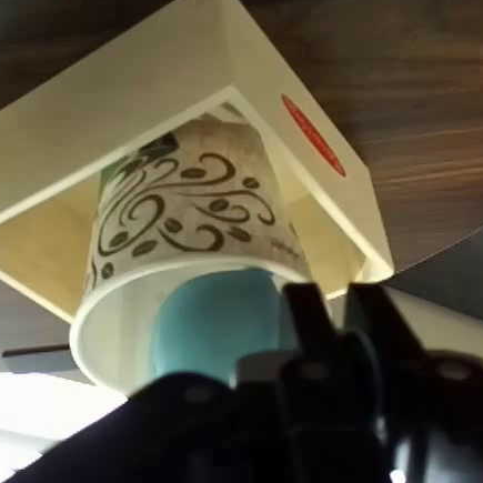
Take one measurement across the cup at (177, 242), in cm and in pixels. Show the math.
True size ≈ 8.0 cm
Edge pixels: (80, 304), (275, 180)
Size in pixels = √((275 - 80)² + (304 - 180)²) = 231 px
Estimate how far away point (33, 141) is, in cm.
31.7
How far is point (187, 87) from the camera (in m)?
0.28
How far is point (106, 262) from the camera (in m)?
0.26
